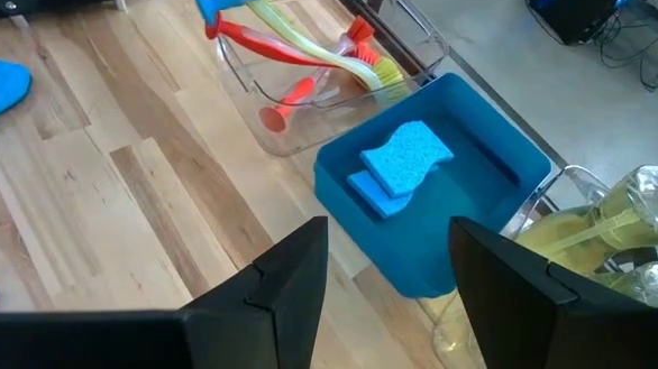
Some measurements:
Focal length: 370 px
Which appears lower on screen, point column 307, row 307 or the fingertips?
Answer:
point column 307, row 307
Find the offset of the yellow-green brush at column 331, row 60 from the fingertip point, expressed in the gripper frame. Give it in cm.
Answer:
left: 4.5, up: 2.3 and forward: 35.3
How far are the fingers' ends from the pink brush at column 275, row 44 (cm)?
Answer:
32.1
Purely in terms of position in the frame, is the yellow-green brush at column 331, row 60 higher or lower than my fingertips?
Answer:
higher
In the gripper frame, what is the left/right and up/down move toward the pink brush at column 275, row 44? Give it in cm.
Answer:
left: 9.9 and up: 4.2
